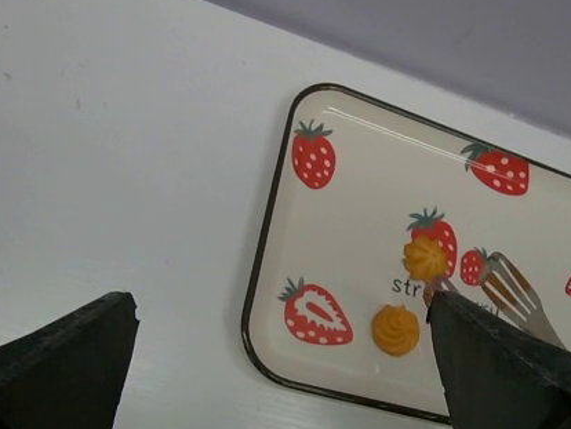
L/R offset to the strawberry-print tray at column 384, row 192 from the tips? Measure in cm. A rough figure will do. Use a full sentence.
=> The left-right offset of the strawberry-print tray at column 384, row 192 with respect to the end effector is 8 cm right.
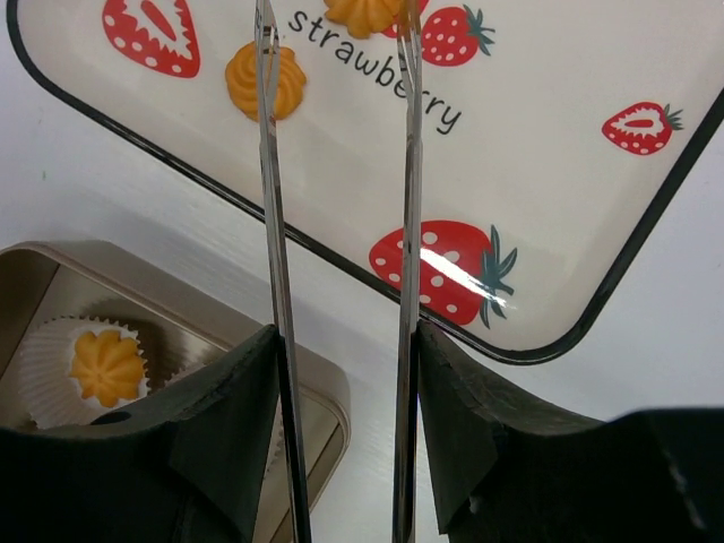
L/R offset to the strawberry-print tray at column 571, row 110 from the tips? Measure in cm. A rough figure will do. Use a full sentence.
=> The left-right offset of the strawberry-print tray at column 571, row 110 with respect to the end effector is 12 cm right.
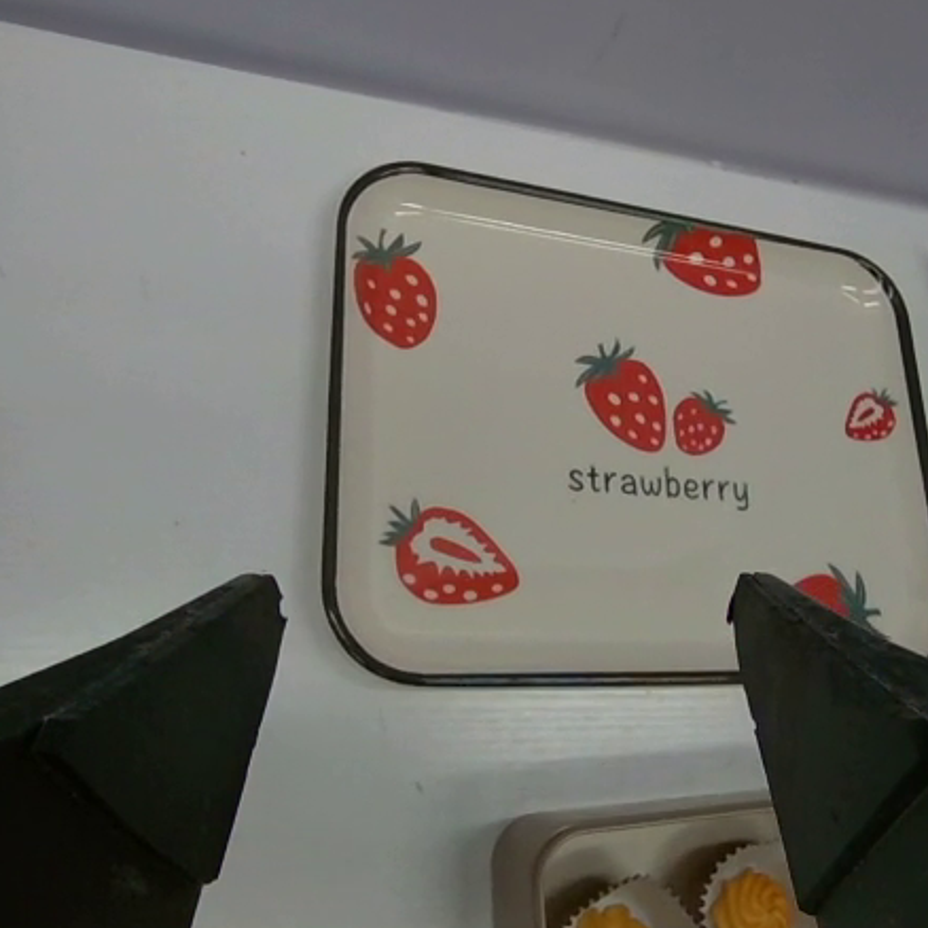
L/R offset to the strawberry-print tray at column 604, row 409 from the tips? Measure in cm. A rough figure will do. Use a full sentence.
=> The left-right offset of the strawberry-print tray at column 604, row 409 with respect to the end effector is 4 cm right.
